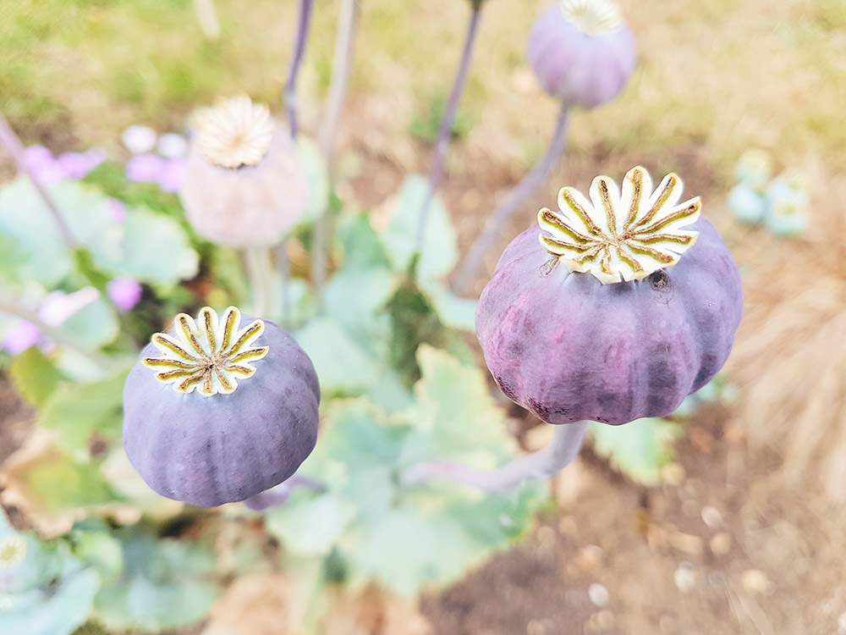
Quick check: how far is the blurred seed pod in background @ (242, 177) from the large purple seed pod @ (611, 305)?
Answer: 13.1 centimeters
What's the camera's distance to the star-shaped stigma disc @ (620, 226)?
Answer: 18.5 centimeters
which one is more distant the blurred seed pod in background @ (242, 177) or the large purple seed pod @ (611, 305)
Answer: The blurred seed pod in background
The spot at pixel (295, 433): less than 40 centimeters from camera?
Answer: Yes
Estimate the distance that separates the spot at pixel (227, 478) and the spot at pixel (541, 369).
Answer: 7.5 centimeters
How far does the star-shaped stigma disc @ (620, 226) sit from the spot at pixel (527, 311)?
Answer: 2.5 centimeters
What's the z-distance of the spot at pixel (227, 478) from the camera?
Answer: 20.8 centimeters
